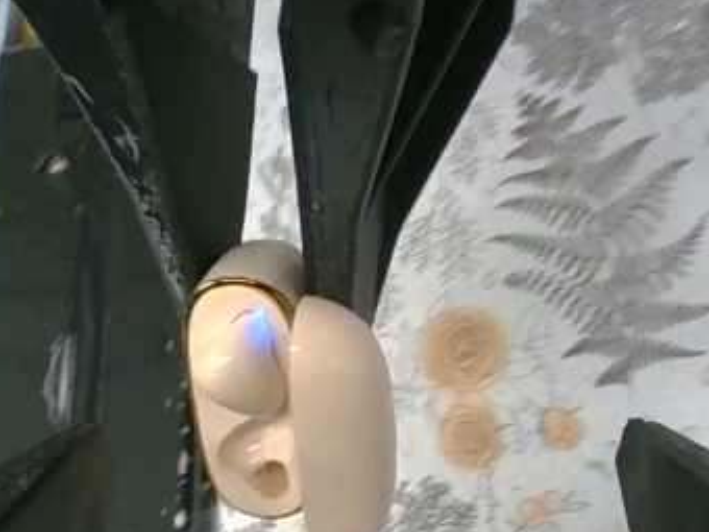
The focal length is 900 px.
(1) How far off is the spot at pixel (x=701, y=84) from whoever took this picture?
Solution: Depth: 17 in.
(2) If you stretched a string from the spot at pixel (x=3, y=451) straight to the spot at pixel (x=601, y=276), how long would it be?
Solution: Estimated: 12 in.
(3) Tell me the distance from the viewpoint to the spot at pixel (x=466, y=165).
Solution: Around 18 in.
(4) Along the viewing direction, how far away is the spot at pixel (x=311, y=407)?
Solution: The depth is 6 in.
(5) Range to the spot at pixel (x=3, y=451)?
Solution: The camera is 17 in from the spot at pixel (x=3, y=451).
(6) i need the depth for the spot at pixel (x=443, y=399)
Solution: Looks like 16 in.
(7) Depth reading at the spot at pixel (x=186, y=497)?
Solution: The spot at pixel (x=186, y=497) sits about 16 in away.
